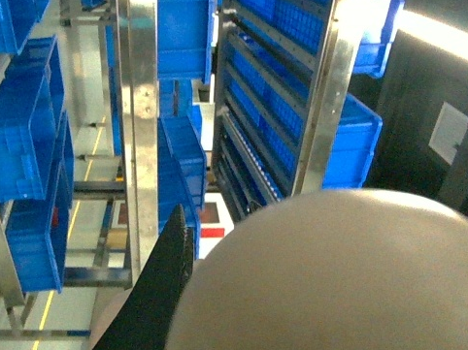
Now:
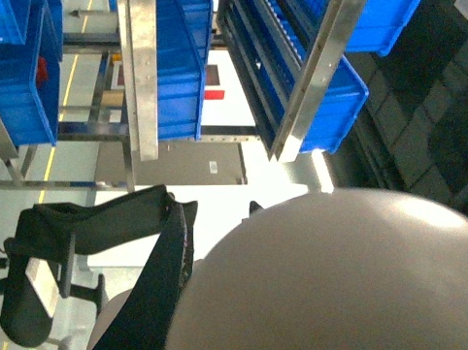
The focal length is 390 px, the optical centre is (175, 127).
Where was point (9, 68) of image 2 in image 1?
[27, 219]
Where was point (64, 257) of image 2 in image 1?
out of view
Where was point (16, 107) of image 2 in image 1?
[29, 254]
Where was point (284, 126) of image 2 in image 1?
hidden
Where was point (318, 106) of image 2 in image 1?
hidden
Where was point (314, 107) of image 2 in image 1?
hidden
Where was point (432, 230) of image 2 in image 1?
on the gripper
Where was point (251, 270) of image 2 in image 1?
on the gripper
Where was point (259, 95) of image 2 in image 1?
hidden
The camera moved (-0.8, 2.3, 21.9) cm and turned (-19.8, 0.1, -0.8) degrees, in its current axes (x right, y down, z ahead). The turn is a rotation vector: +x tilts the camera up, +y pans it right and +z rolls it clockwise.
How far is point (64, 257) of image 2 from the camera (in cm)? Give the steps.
Match in image 1: out of view, so can't triangulate
Depth ≈ 166.3 cm
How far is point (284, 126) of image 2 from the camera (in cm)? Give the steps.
Match in image 1: hidden, so can't triangulate
Depth ≈ 148.0 cm
